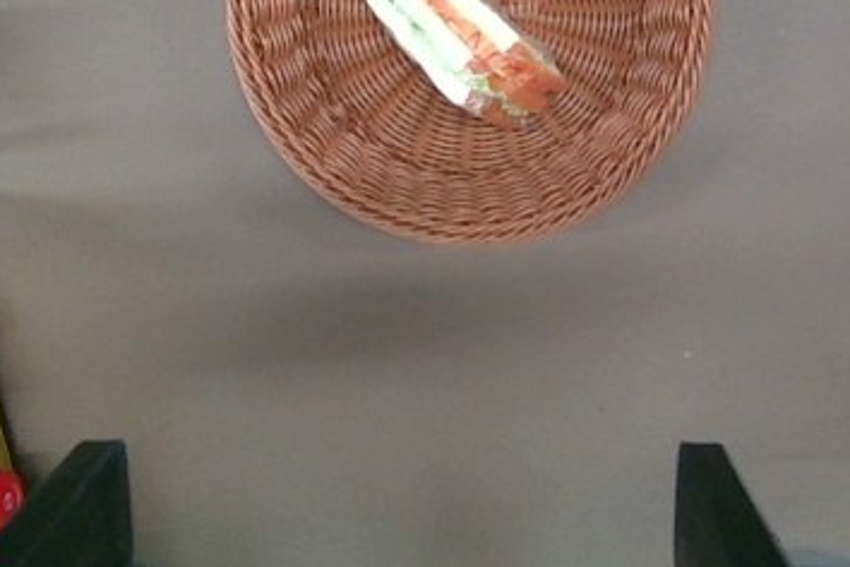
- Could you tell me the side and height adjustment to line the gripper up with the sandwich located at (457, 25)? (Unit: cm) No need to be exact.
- Right 0 cm; up 7 cm
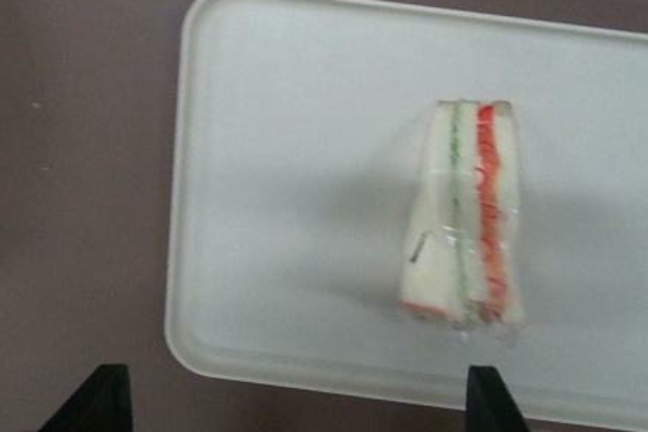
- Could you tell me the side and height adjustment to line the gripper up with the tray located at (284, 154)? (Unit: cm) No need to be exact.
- Left 3 cm; up 4 cm
